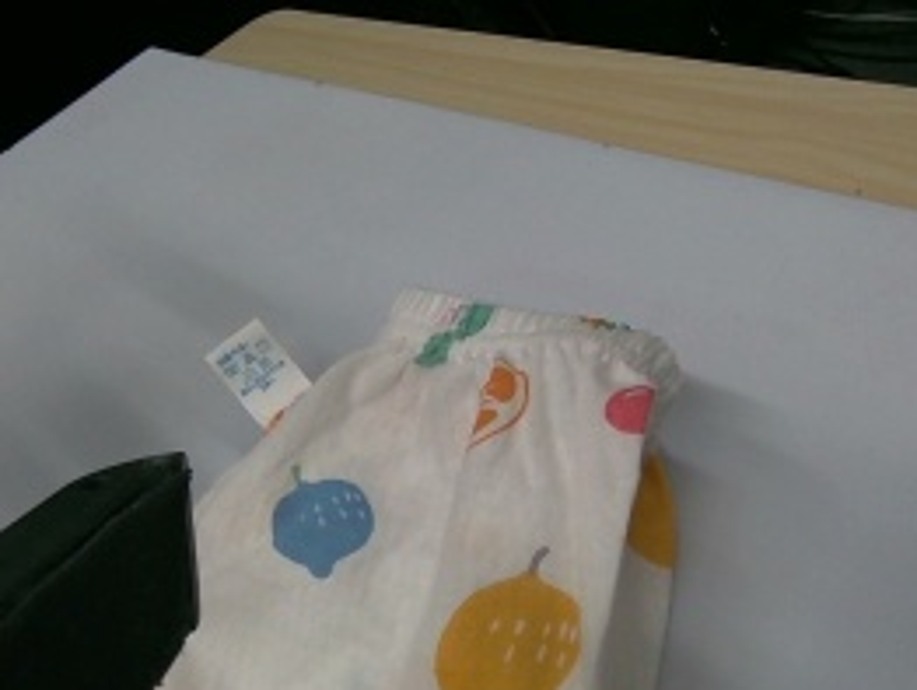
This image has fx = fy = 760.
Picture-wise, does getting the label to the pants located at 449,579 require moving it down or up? down
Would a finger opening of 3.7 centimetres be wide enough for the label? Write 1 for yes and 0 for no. 1
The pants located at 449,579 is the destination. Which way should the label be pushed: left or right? right
